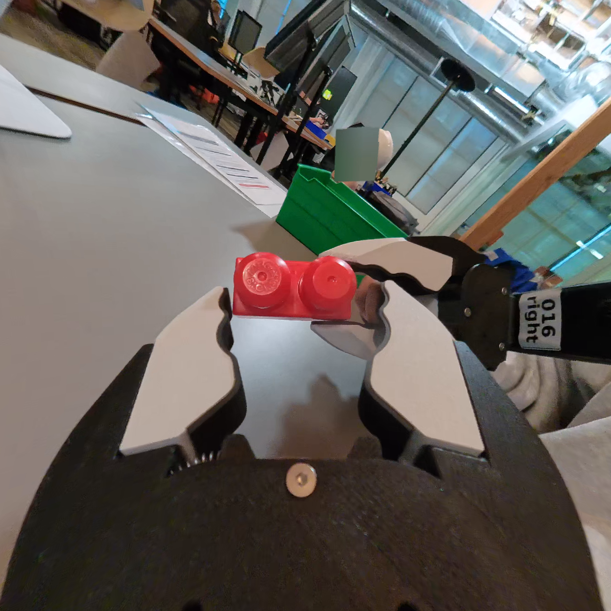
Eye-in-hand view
(1) What's the distance to the surface at (182, 78) from the camera position?
[A] 203.5 cm
[B] 49.1 cm
[C] 78.9 cm
[D] 126.7 cm
Solution: [A] 203.5 cm
(2) How far are the surface at (371, 233) and the surface at (182, 78) from each other?
[A] 535.9 cm
[B] 371.7 cm
[C] 257.8 cm
Solution: [C] 257.8 cm
(3) The surface at (523, 285) is how far from the surface at (149, 497)?
[A] 932.5 cm
[B] 491.1 cm
[C] 1770.6 cm
[D] 258.7 cm
Solution: [D] 258.7 cm
(4) How far does the surface at (392, 206) lie from the point of view of this shot?
[A] 160.2 cm
[B] 105.7 cm
Solution: [A] 160.2 cm
